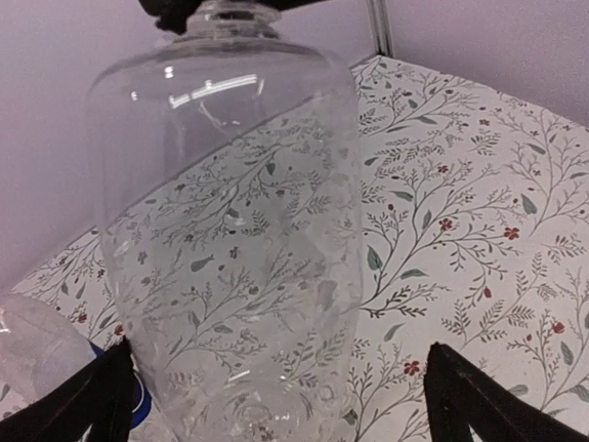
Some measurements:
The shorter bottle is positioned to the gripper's left.
